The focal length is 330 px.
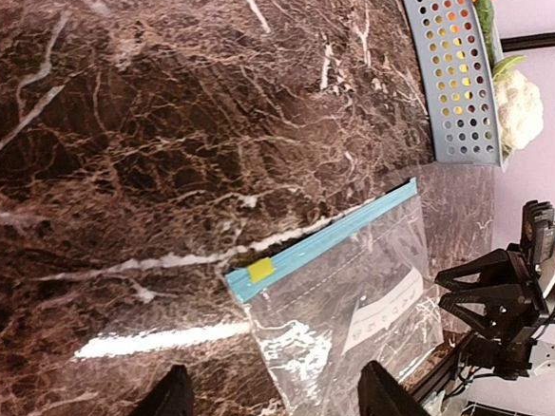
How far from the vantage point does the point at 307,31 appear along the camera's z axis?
7.78 inches

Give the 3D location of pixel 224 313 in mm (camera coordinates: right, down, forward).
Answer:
(-27, 54, 160)

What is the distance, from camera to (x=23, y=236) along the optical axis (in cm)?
9.6

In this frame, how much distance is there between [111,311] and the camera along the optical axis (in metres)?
0.120

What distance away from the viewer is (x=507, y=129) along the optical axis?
0.351 meters

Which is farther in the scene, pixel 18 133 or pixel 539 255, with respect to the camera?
pixel 539 255

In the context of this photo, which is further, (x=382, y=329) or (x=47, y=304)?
(x=382, y=329)

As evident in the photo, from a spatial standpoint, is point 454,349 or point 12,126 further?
point 454,349

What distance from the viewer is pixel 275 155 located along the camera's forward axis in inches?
7.12

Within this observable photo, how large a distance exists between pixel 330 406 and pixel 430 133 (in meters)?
0.303

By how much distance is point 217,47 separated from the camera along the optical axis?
151 mm

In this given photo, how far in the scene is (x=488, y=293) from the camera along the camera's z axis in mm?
249

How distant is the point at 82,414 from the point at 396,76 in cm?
34.9

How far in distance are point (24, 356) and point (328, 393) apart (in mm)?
205

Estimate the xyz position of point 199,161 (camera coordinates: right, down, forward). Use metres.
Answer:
(-0.037, -0.022, 0.148)

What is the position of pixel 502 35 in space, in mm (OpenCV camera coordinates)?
(621, -471, 662)

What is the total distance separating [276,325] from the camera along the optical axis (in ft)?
0.605

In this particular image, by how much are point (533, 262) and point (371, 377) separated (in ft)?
0.813

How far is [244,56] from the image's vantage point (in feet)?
0.536

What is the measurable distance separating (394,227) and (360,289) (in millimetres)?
72

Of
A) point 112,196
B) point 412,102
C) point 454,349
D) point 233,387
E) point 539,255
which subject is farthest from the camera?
point 454,349

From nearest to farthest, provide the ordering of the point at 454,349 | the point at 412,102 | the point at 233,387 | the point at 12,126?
the point at 12,126, the point at 233,387, the point at 412,102, the point at 454,349

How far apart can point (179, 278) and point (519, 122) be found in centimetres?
43.8
